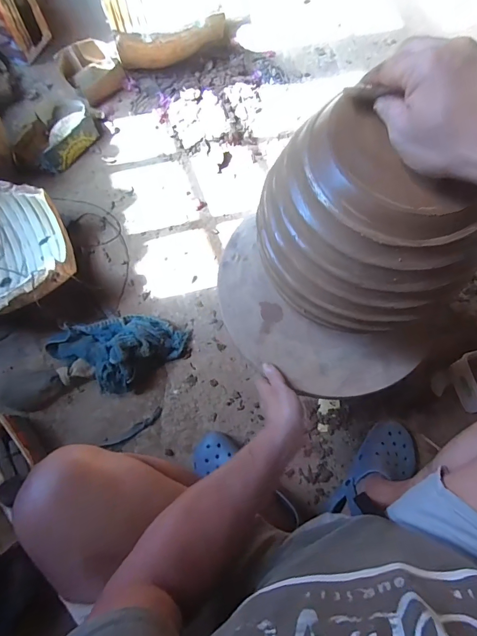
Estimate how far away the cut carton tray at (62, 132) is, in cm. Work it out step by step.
Endpoints: (18, 138), (99, 137)
Real size ≈ 24.2 cm
Size in the image = sqrt((99 - 18)^2 + (138 - 137)^2) = 81 px
Focal length ≈ 360 px
Depth = focal length * real size / size in the image = 360 * 24.2 / 81 = 107.6 cm
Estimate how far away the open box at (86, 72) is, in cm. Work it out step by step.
Endpoints: (74, 42), (112, 96)
Real size ≈ 21.1 cm
Size in the image = sqrt((112 - 74)^2 + (96 - 42)^2) = 66 px
Depth = focal length * real size / size in the image = 360 * 21.1 / 66 = 115.1 cm
